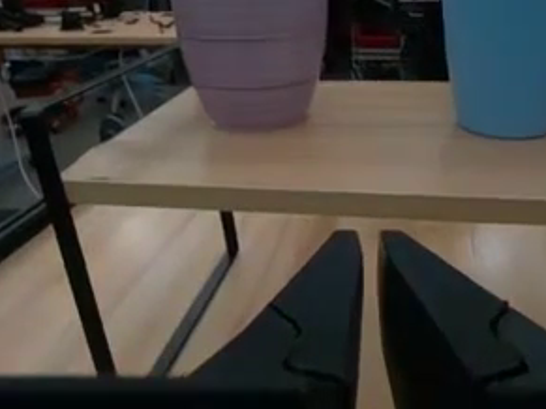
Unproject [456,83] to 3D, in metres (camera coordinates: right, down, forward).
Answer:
(0.098, -0.064, 0.312)

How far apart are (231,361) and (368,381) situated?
31.3 centimetres

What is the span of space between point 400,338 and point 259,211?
180 mm

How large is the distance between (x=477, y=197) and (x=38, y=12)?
111.63 inches

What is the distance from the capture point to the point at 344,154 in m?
0.30

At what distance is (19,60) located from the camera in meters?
3.74

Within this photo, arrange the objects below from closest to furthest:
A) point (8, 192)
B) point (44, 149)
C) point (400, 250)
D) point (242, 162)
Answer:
point (400, 250) < point (44, 149) < point (242, 162) < point (8, 192)

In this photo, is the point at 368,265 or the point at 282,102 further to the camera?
the point at 368,265

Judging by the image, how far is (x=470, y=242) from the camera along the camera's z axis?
491 mm

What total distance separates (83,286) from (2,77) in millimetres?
3803

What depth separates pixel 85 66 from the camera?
367.9 cm

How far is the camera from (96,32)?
230.6cm

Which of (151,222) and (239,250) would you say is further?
(151,222)

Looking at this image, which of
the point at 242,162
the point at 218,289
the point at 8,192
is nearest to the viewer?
the point at 242,162

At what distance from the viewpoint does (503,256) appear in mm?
469

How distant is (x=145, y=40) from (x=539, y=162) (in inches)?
79.10

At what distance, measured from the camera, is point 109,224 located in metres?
0.58

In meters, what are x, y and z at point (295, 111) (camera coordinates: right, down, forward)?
(0.013, -0.052, 0.334)

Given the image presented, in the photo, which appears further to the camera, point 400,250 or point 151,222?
point 151,222

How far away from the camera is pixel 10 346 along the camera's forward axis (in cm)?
42.3

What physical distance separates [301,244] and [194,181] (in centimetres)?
23.7

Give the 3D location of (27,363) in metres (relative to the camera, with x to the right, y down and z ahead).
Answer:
(-0.155, 0.100, 0.407)

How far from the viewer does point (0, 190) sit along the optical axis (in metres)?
2.94
